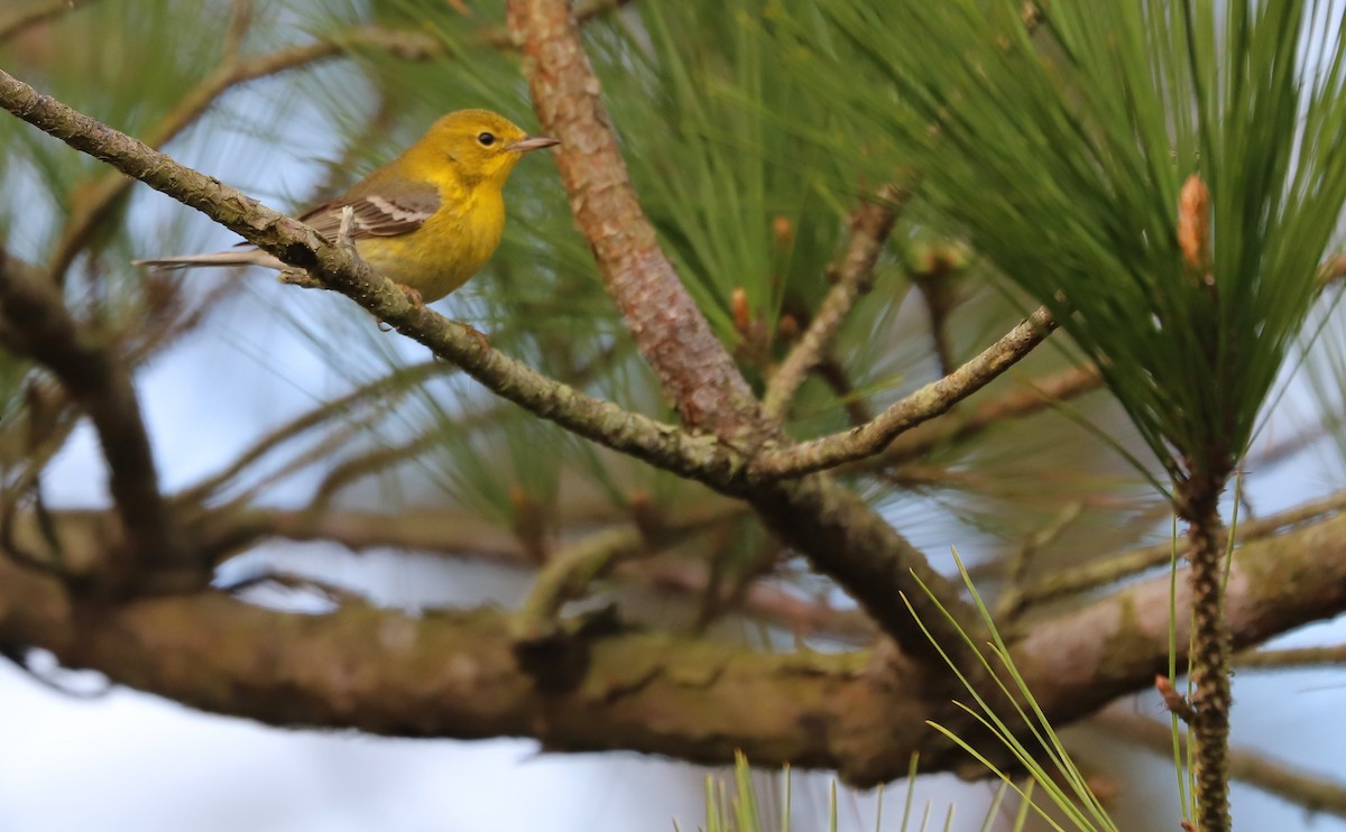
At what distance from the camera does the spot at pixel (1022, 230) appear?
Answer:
374 mm
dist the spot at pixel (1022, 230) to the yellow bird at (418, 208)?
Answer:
269 mm
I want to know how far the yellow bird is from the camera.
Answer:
602 mm
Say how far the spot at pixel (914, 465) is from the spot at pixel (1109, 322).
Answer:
228 mm
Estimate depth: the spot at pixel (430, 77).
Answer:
557 mm
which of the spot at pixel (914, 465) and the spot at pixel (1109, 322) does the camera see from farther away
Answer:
the spot at pixel (914, 465)
